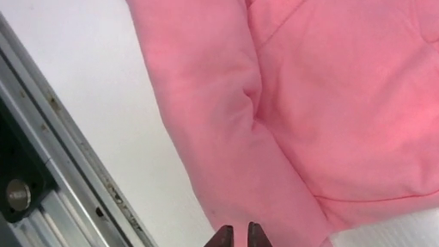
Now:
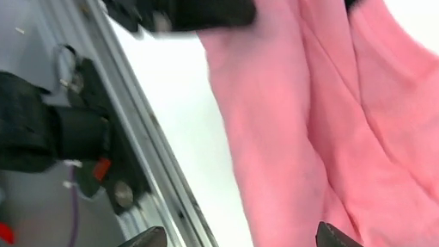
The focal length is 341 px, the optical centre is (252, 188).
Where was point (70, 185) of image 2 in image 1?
out of view
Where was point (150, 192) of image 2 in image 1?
[56, 188]
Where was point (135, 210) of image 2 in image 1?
[36, 213]
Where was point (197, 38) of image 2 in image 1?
[108, 4]
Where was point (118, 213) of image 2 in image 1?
[11, 220]
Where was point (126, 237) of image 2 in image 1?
out of view
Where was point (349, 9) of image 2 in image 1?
out of view
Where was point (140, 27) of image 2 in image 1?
moved
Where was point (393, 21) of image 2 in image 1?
out of view
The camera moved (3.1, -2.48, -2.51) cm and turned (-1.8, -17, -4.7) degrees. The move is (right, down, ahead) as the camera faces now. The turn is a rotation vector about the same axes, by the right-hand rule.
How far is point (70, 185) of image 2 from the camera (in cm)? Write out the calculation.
Match in image 1: out of view, so can't triangulate
Depth by eye ≈ 47.8 cm
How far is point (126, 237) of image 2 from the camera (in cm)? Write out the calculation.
Match in image 1: out of view, so can't triangulate
Depth by eye ≈ 41.2 cm
